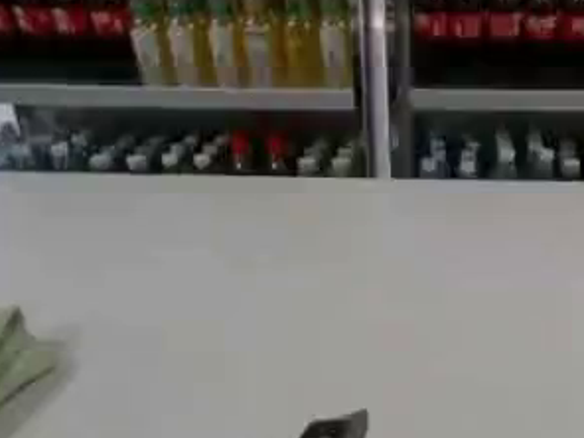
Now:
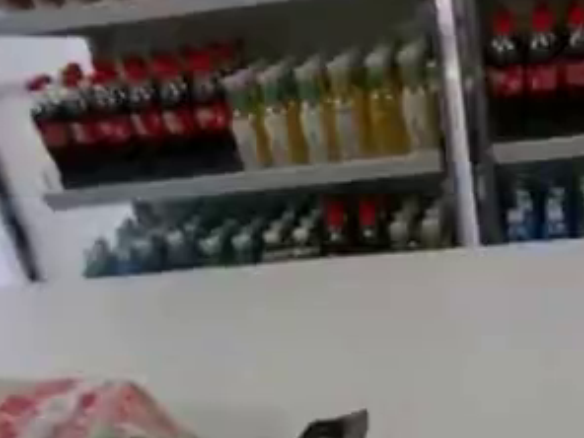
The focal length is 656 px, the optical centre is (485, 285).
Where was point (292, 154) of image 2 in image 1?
[198, 74]
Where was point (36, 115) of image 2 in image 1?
out of view
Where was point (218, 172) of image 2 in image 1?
[113, 83]
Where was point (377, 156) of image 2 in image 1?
[290, 87]
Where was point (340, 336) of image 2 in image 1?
[226, 256]
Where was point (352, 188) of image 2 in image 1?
[260, 118]
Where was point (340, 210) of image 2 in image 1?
[246, 139]
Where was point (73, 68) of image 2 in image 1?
out of view
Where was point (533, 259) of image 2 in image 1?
[434, 199]
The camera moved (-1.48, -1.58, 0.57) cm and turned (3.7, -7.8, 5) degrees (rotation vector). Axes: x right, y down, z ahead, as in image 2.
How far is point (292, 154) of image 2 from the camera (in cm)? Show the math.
In image 1: (198, 74)
Lens distortion: small
Without the rotation = (198, 74) rotated by (-3.7, 7.8, -5) degrees = (289, 149)
Parallax in y = 149 − 154 = -5 px, too small to triangulate
Depth ≈ 137.7 cm
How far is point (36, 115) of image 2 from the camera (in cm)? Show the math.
In image 1: out of view, so can't triangulate
Depth ≈ 138.0 cm
